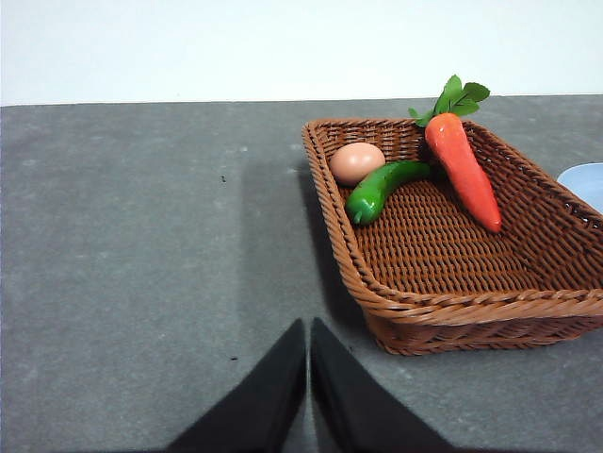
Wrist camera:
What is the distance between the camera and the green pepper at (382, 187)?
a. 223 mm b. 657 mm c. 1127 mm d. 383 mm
d.
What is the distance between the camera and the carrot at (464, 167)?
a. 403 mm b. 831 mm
a.
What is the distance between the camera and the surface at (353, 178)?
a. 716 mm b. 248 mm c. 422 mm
c.
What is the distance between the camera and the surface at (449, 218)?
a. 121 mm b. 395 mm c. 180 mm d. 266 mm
b.
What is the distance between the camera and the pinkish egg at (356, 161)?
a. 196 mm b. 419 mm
b.
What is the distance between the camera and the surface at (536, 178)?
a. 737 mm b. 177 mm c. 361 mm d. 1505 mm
c.
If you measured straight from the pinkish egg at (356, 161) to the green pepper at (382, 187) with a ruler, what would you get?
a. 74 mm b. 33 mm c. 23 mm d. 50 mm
d.
